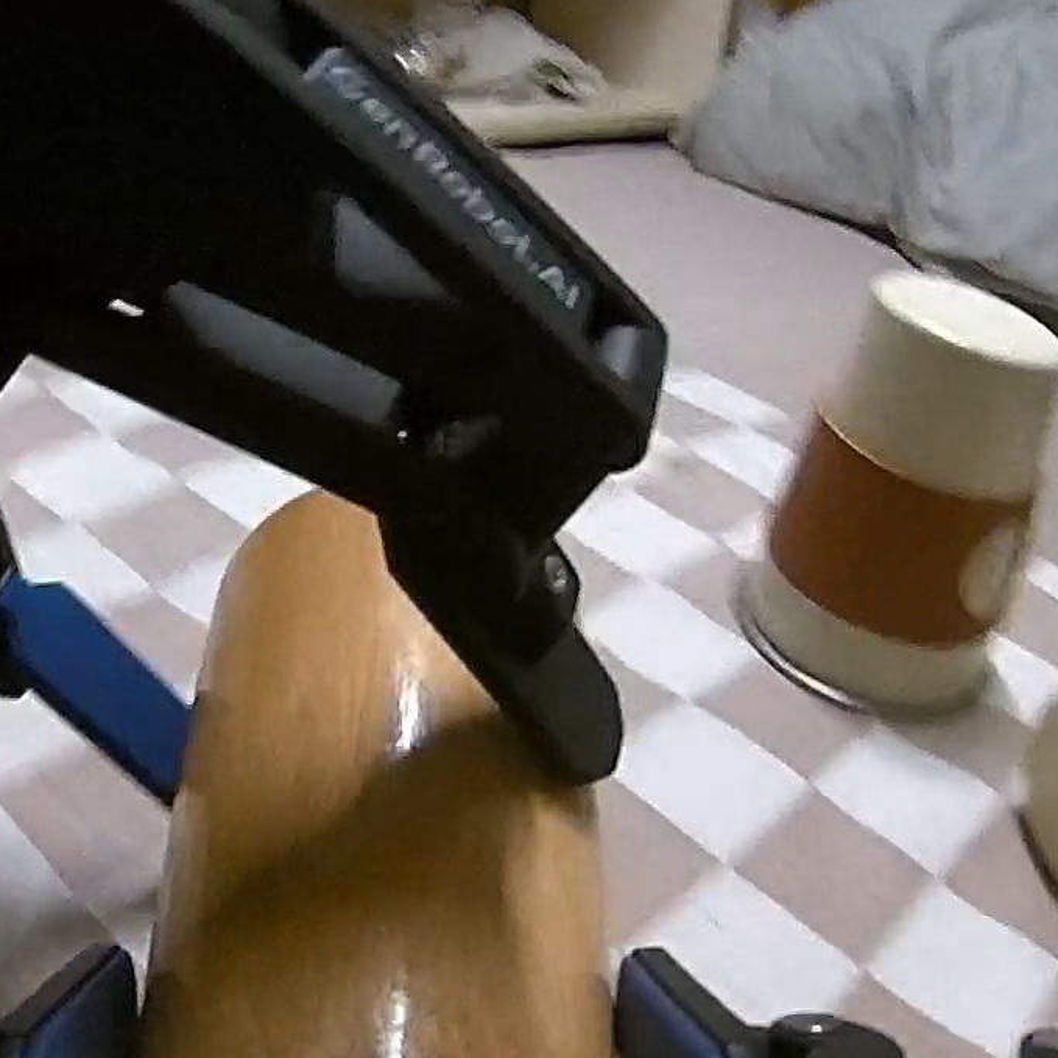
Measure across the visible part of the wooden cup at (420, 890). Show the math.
Real size ≈ 5.3 cm
Opposite edges: (165, 869), (600, 905)
Size in the image = √((600 − 165)² + (905 − 869)²) = 436 px
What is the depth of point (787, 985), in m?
0.229
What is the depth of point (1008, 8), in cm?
81.3
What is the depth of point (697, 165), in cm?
94.3
